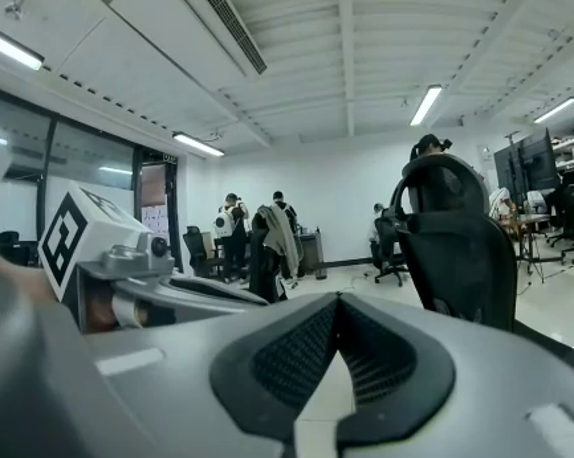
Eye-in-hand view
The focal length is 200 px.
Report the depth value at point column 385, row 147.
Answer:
Looks like 3.35 meters.
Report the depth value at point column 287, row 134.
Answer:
Looks like 3.86 meters.
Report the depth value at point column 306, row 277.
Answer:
Looks like 3.50 meters.
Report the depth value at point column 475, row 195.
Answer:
Looks like 0.26 meters.
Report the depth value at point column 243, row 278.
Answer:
Looks like 3.60 meters.
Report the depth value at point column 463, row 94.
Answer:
Looks like 1.98 meters.
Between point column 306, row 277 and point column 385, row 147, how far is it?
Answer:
Around 2.89 meters.
